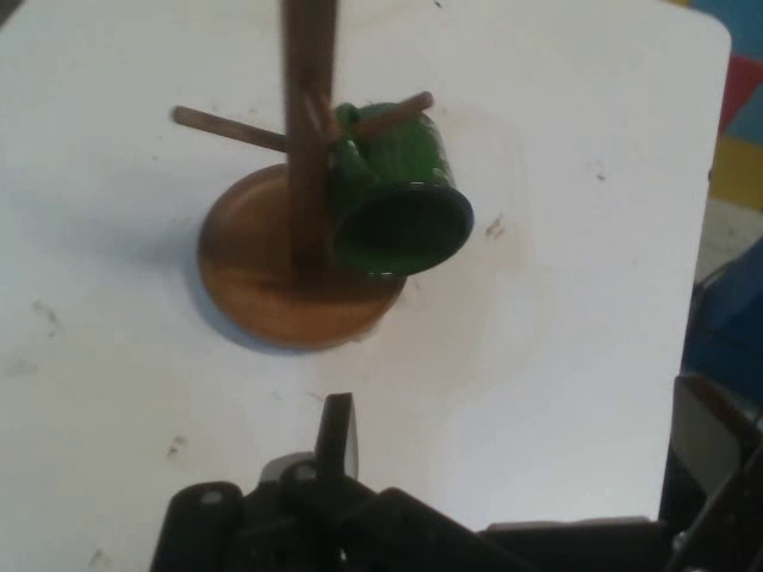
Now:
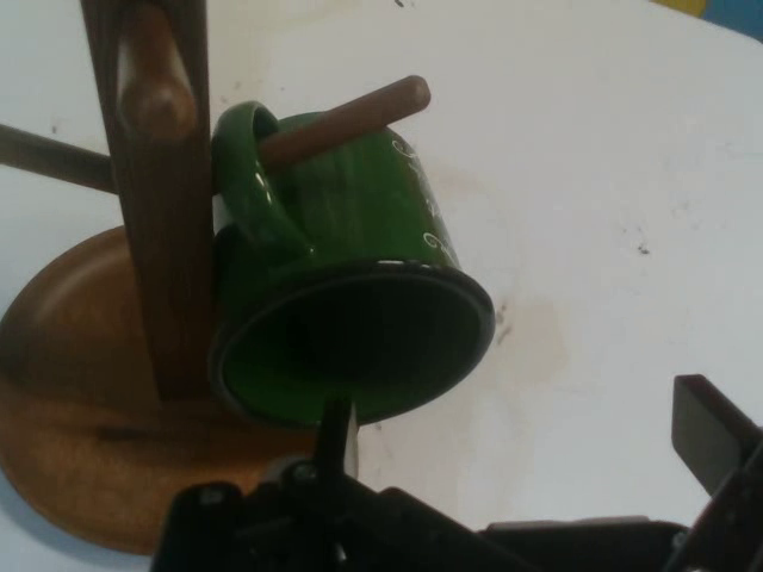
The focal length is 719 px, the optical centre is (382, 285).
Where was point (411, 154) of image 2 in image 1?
[432, 124]
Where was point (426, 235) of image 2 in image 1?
[434, 169]
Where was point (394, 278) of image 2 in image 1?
[417, 191]
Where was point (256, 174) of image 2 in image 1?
[350, 141]
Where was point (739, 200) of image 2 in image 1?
[676, 141]
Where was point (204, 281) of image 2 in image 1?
[322, 196]
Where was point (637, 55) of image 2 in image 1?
[613, 33]
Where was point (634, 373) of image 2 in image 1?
[584, 257]
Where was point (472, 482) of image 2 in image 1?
[474, 318]
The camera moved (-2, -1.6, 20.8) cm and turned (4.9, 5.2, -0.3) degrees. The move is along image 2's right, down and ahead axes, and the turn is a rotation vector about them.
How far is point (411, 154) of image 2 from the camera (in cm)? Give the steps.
Match in image 1: (432, 124)
Lens distortion: small
Without the rotation = (432, 124) rotated by (-4.9, -5.2, 0.3) degrees = (367, 188)
Parallax in x = 367 - 411 = -44 px
Pixels from centre = 367 - 382 = -15 px
Depth = (focal length · move right - pixels from centre · move ahead) / parallax = (719 · (-2) - (-15) · 20.8) / (-44) = (-1438 - (-312)) / (-44) = -1126 / (-44) = 25.6 cm
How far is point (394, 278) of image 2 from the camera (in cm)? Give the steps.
Match in image 1: (417, 191)
Lens distortion: small
Without the rotation = (417, 191) rotated by (-4.9, -5.2, 0.3) degrees = (352, 253)
Parallax in x = 352 - 394 = -42 px
Pixels from centre = 352 - 382 = -30 px
Depth = (focal length · move right - pixels from centre · move ahead) / parallax = (719 · (-2) - (-30) · 20.8) / (-42) = (-1438 - (-624)) / (-42) = -814 / (-42) = 19.4 cm
